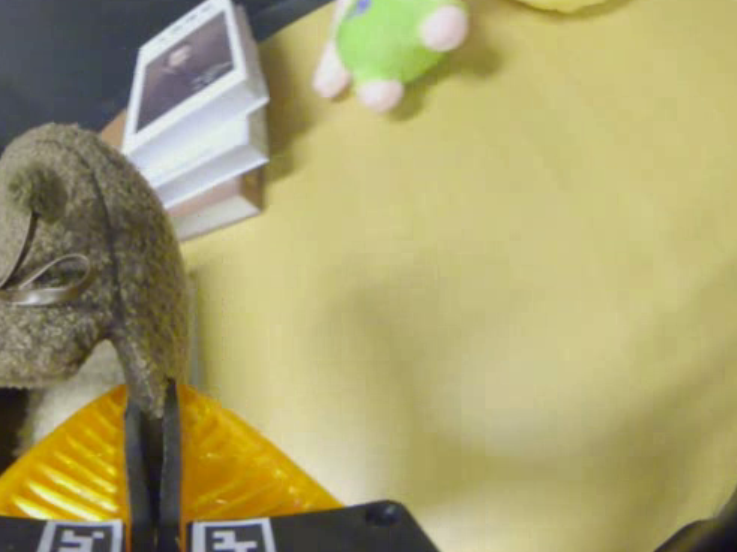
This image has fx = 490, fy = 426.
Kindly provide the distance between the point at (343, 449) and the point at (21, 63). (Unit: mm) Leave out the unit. 1019
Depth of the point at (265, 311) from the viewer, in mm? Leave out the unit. 423
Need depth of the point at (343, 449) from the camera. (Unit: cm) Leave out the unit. 33
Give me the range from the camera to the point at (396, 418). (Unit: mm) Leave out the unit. 332
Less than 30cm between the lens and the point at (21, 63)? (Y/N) N
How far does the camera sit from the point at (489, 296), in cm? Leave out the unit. 35
